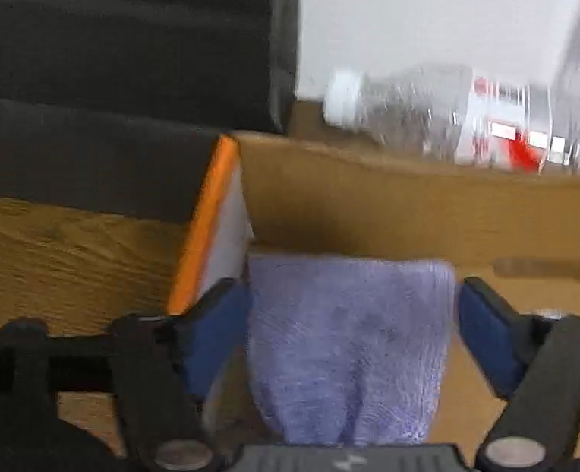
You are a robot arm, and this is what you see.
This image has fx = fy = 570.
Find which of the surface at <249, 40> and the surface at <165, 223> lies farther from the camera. The surface at <165, 223>
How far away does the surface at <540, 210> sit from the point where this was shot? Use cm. 23.7 cm
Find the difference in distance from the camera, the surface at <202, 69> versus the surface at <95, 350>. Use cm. 14.6 cm
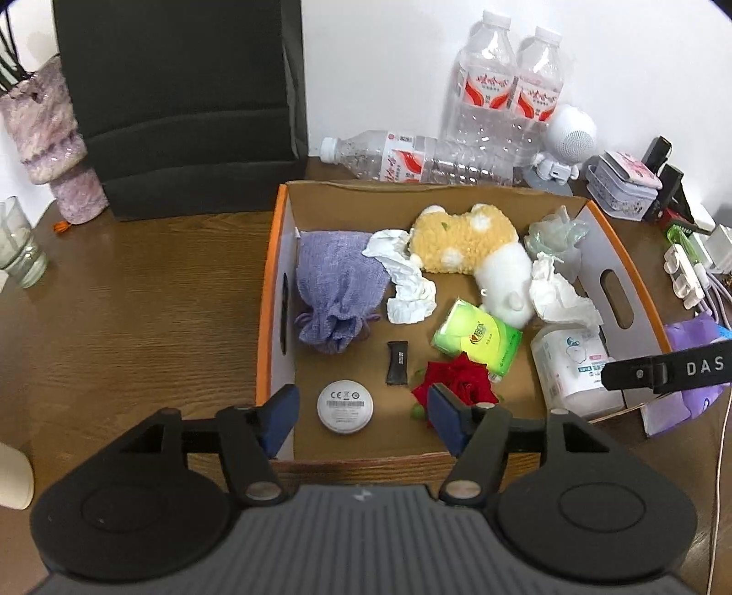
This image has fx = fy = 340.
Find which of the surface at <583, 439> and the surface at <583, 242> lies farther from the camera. The surface at <583, 242>
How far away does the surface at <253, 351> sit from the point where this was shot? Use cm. 27.1 cm
